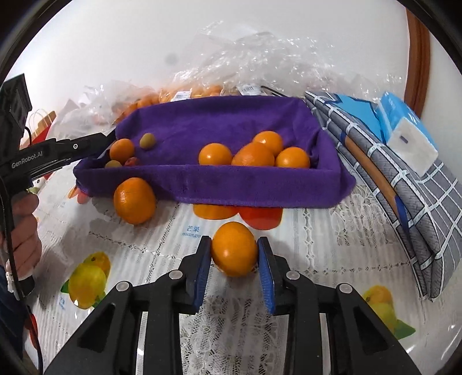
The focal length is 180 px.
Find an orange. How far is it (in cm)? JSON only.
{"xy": [234, 253], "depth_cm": 10.3}
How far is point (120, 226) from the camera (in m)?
0.156
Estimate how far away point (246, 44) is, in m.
0.314
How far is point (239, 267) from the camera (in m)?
0.103
